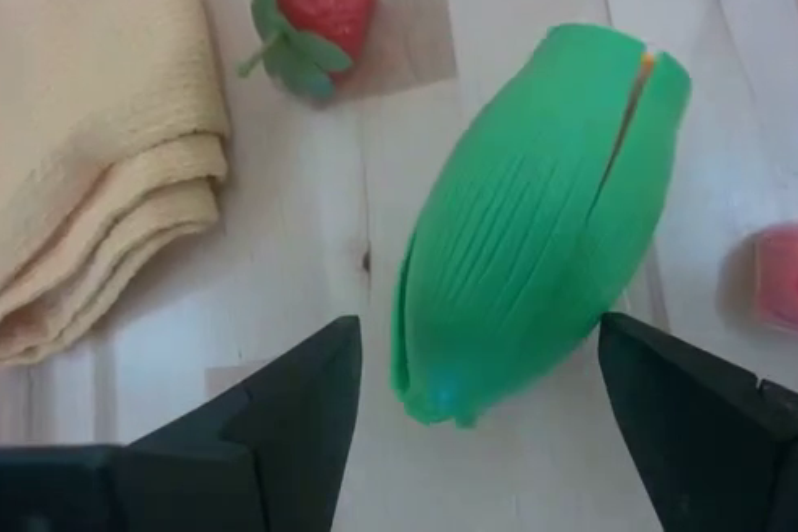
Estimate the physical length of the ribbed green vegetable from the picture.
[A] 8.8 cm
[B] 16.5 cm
[A] 8.8 cm
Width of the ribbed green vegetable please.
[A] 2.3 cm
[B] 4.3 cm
[B] 4.3 cm
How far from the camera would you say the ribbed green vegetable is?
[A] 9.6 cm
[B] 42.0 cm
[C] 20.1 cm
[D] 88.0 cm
[A] 9.6 cm
